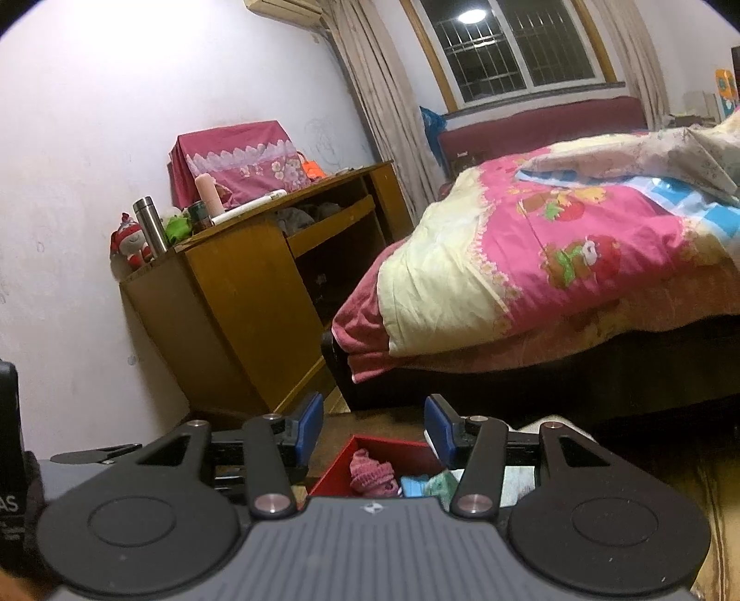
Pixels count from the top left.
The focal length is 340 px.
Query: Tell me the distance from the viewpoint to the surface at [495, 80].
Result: 2.258 m
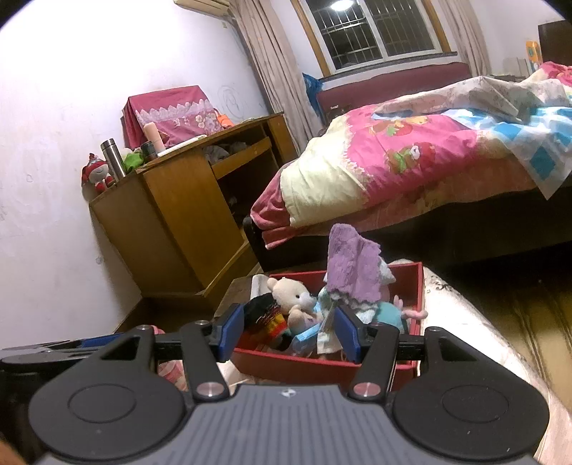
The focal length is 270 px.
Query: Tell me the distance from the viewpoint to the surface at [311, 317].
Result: 0.392 m
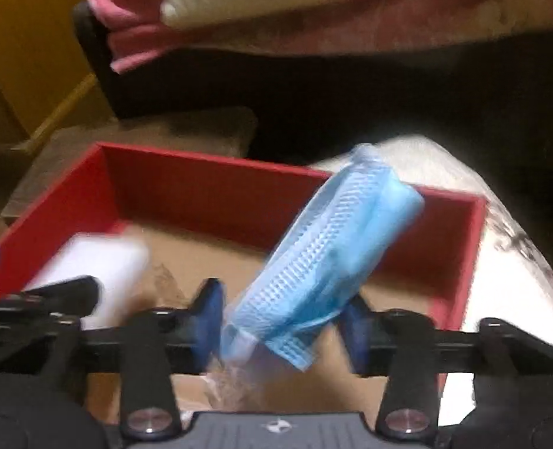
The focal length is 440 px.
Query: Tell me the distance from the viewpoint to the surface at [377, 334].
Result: 0.098 m
